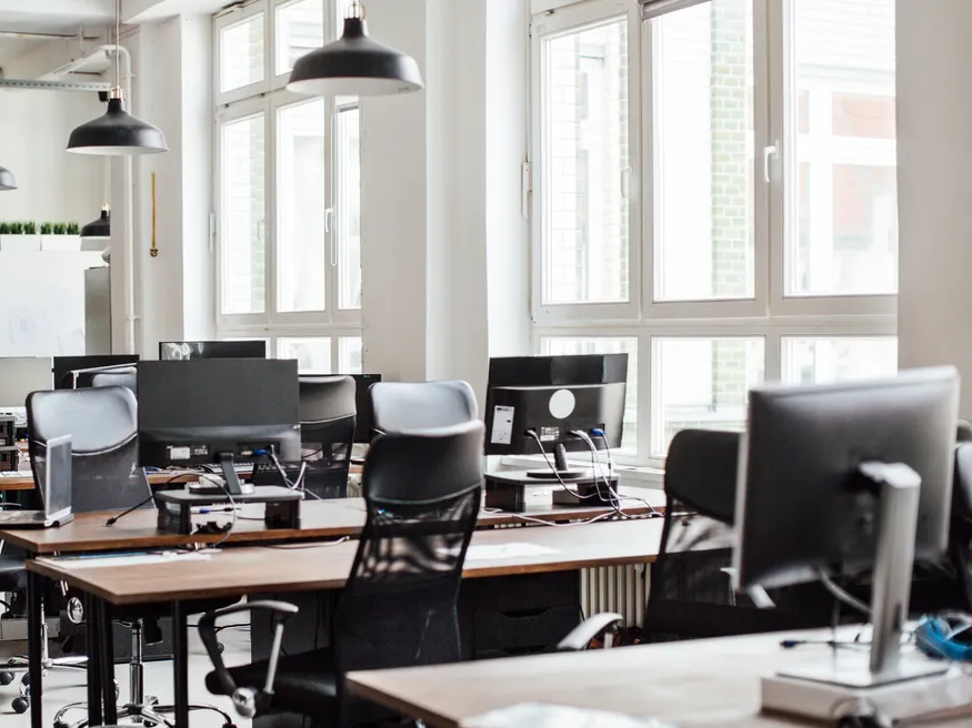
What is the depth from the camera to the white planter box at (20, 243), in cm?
1203.1
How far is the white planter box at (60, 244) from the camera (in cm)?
1217.2
